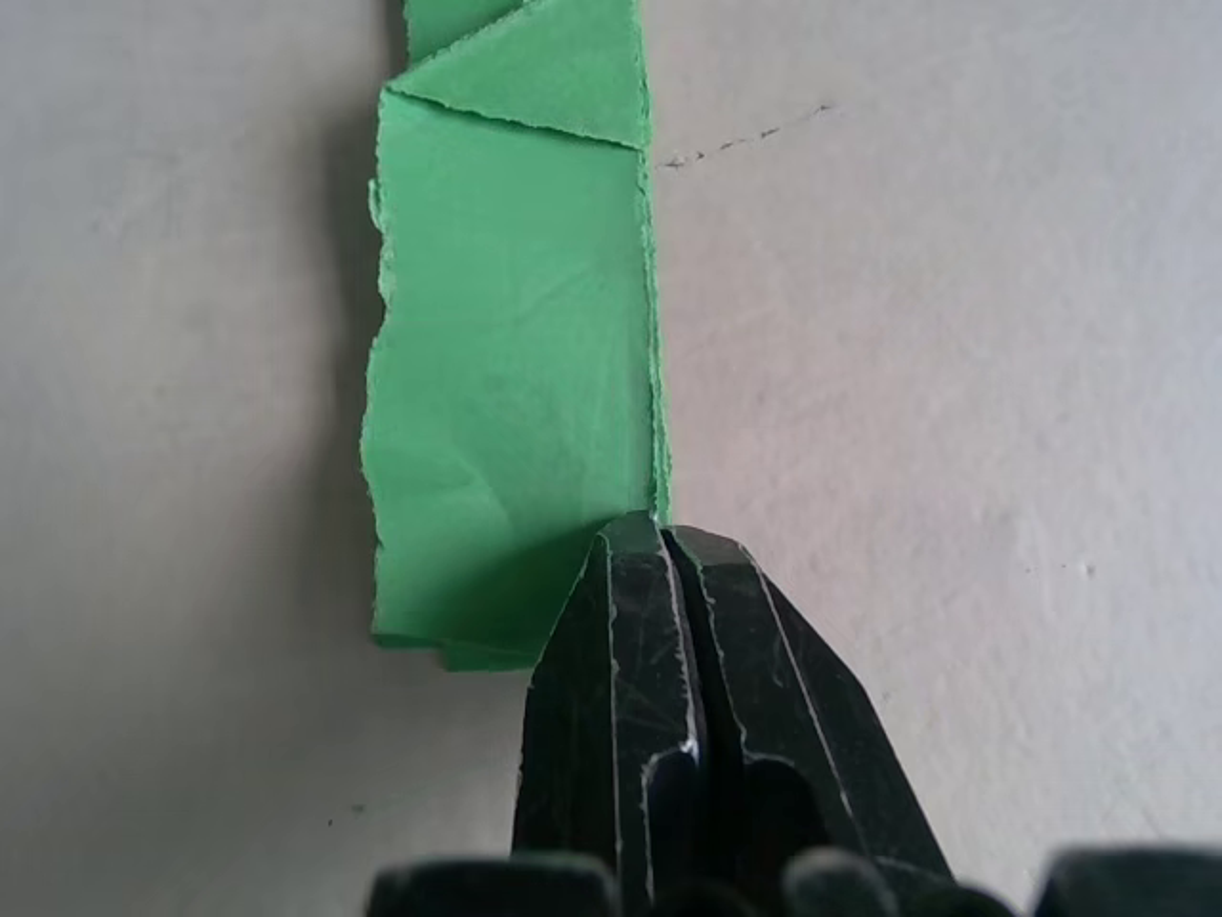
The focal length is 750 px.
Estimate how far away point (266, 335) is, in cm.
10.3
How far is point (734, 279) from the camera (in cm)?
11.0
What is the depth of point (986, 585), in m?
0.107
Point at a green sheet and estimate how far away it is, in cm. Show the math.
Position in the image: (516, 430)
Edge pixels: (380, 334), (657, 334)
Size in the image = 657 - 380 = 277 px
Physical size ~ 3.8 cm
Depth = focal length * physical size / size in the image = 750 * 3.8 / 277 = 10.3 cm
